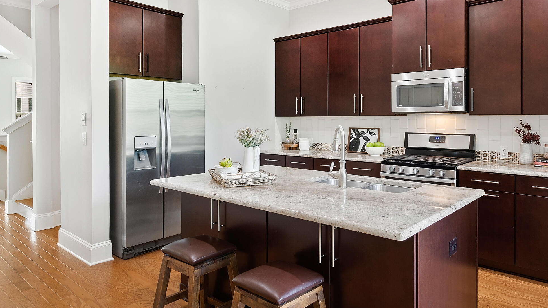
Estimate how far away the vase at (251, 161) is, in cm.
271.5
